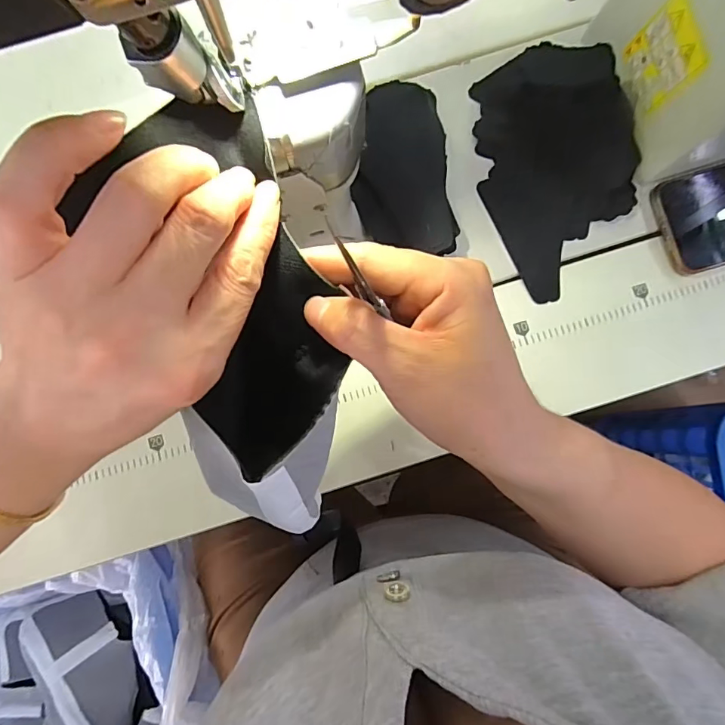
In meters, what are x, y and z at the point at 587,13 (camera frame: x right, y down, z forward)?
(0.180, -0.279, 0.373)

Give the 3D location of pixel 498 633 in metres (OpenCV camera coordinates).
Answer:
(0.059, 0.118, 0.204)

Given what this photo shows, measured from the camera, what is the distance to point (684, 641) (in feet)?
0.706

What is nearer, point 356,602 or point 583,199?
point 356,602

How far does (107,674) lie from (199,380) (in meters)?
0.685

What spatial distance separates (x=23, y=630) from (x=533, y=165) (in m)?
0.809

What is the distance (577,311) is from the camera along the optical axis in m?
0.376

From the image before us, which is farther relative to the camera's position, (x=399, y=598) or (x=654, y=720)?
(x=399, y=598)

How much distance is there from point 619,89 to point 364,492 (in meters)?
0.473

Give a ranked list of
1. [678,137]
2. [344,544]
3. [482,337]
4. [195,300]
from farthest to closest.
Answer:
1. [344,544]
2. [678,137]
3. [482,337]
4. [195,300]

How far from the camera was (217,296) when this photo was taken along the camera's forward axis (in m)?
0.165

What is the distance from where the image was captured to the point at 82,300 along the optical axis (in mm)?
142

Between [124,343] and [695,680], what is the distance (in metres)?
0.250

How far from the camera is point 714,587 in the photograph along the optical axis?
0.817 feet

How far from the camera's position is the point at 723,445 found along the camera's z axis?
52.1 centimetres

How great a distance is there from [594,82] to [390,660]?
387 mm

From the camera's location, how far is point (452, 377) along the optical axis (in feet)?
0.595

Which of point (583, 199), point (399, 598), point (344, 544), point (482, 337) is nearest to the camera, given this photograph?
point (482, 337)

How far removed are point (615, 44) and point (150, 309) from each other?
38.1 centimetres

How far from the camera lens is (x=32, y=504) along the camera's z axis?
0.619 feet

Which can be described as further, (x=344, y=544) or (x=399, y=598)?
(x=344, y=544)

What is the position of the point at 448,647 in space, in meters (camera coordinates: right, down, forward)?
(0.036, 0.118, 0.193)

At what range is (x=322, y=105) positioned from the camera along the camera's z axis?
7.83 inches
